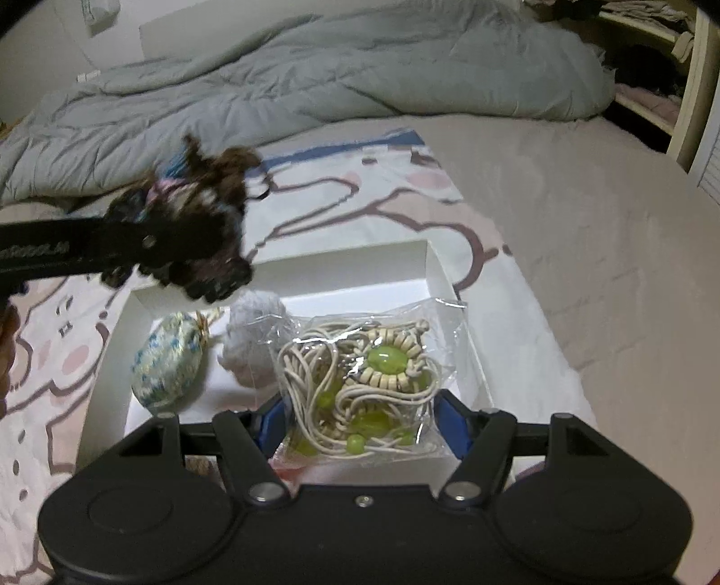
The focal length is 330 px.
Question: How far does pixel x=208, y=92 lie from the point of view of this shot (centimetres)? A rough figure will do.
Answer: Roughly 65 centimetres.

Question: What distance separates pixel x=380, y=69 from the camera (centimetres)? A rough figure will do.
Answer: Roughly 60 centimetres.

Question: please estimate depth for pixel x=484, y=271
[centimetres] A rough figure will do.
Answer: Roughly 31 centimetres.

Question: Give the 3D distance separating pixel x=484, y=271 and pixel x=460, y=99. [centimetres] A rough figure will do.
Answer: Roughly 56 centimetres.

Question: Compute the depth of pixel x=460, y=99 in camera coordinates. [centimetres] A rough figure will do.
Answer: Roughly 63 centimetres.

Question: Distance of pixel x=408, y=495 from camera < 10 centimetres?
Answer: Yes.

